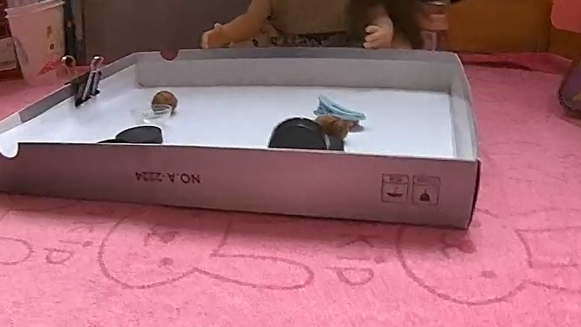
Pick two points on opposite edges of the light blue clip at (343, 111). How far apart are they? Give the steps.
Real span: about 3.5 cm
Opposite edges: (318, 105), (366, 117)
Apparent span = sqrt((366 - 318)^2 + (117 - 105)^2) = 49 px
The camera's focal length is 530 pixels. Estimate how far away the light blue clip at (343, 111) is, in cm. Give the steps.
Distance = focal length * real span / apparent span = 530 * 3.5 / 49 = 37.9 cm
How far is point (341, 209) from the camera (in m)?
0.25
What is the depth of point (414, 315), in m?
0.20
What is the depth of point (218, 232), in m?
0.24
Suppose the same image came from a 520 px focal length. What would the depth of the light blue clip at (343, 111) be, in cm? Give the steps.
Distance = focal length * real span / apparent span = 520 * 3.5 / 49 = 37.1 cm
